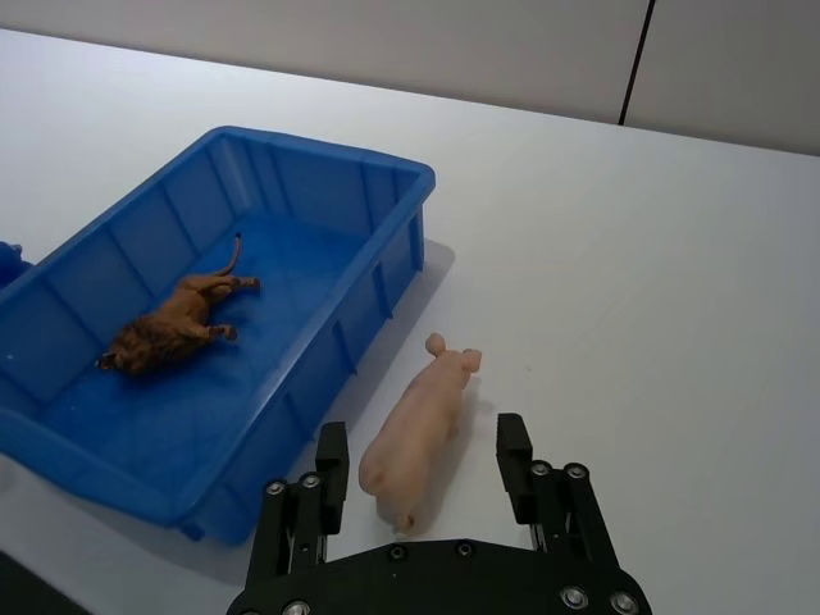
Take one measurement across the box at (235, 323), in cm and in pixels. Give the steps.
True size: about 18.1 cm
Edge pixels: (84, 227), (340, 390)
Apparent size = sqrt((340 - 84)^2 + (390 - 227)^2) = 303 px
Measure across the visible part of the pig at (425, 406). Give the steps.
True size: about 8.4 cm
Edge pixels: (380, 508), (452, 348)
Apparent size = sqrt((452 - 380)^2 + (508 - 348)^2) = 175 px
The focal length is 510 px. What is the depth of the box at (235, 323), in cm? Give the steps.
Distance = focal length * true size / apparent size = 510 * 18.1 / 303 = 30.5 cm
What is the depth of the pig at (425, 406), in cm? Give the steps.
Distance = focal length * true size / apparent size = 510 * 8.4 / 175 = 24.5 cm
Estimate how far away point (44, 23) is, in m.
0.71
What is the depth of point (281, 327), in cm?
33.1
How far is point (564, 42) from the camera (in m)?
0.44
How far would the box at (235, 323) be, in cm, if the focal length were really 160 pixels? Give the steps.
Distance = focal length * true size / apparent size = 160 * 18.1 / 303 = 9.6 cm
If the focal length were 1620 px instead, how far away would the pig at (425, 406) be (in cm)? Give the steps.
Distance = focal length * true size / apparent size = 1620 * 8.4 / 175 = 77.8 cm
